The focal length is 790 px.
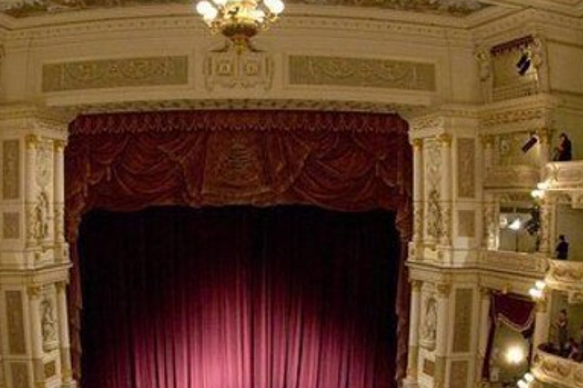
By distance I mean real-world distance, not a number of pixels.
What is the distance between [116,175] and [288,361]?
7.28 metres

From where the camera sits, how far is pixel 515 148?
18650mm

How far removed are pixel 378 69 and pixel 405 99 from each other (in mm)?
939

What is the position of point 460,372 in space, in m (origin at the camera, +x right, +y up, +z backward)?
(4.04, -4.28, -18.91)

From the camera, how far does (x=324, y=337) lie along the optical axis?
22.4 m

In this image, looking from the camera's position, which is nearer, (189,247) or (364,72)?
(364,72)

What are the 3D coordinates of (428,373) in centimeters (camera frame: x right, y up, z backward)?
(333, -439, -1921)

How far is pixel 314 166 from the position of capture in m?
19.9

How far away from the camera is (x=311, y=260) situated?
22.6m

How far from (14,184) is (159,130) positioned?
3.64 meters

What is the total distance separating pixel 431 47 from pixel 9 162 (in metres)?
10.1

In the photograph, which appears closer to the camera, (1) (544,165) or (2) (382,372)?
(1) (544,165)

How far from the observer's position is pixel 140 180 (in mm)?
19703

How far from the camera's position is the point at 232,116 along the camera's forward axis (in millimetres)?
18944

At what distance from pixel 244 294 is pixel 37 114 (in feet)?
25.6

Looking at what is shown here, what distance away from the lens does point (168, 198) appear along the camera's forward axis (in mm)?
19758

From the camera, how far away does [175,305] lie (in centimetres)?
2218

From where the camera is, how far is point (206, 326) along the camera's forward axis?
22.2 meters

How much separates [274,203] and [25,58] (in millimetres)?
6845

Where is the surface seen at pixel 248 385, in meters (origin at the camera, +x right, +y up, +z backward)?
(-1.22, -5.48, -22.17)

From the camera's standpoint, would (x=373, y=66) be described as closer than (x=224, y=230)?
Yes
